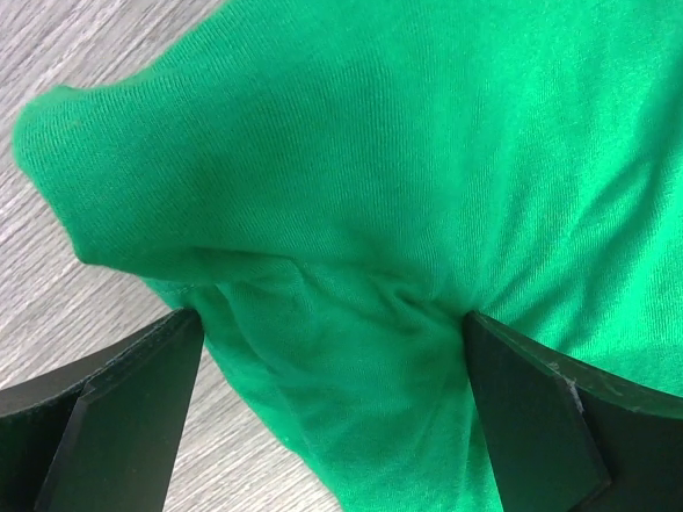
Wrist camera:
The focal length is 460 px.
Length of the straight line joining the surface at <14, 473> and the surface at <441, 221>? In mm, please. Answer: Around 106 mm.
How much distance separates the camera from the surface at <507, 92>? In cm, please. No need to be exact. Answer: Around 13 cm.
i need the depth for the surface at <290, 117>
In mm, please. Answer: Around 114 mm.
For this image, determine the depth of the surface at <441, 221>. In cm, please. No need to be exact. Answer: Around 13 cm.
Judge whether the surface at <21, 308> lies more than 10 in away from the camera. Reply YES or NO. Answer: NO.
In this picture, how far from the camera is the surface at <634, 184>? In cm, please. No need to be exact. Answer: Around 13 cm.
